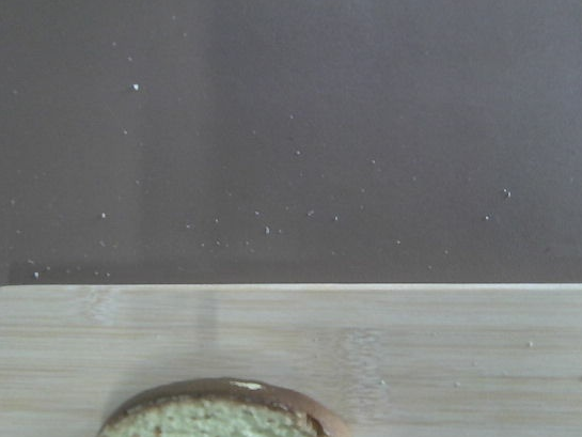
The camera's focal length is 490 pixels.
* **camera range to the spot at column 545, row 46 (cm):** 22.0
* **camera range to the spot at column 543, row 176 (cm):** 21.7
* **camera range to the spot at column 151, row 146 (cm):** 23.3
